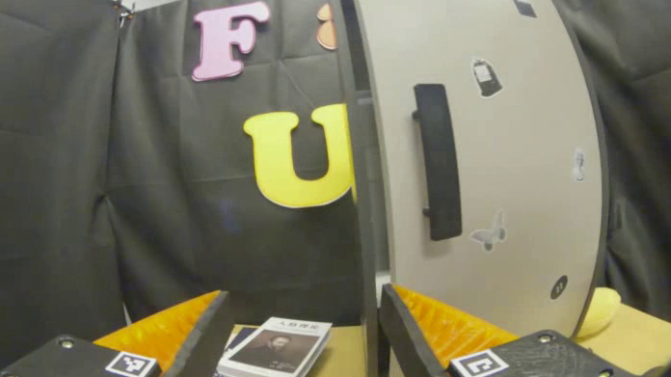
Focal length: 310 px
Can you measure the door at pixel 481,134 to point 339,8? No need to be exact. 29 centimetres
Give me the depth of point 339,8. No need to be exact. 38 centimetres
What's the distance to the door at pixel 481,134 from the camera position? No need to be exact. 37 centimetres
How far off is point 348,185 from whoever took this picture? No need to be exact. 90 centimetres
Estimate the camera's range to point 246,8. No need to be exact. 98 centimetres
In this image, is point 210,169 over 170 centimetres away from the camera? no
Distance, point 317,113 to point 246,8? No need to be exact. 62 centimetres
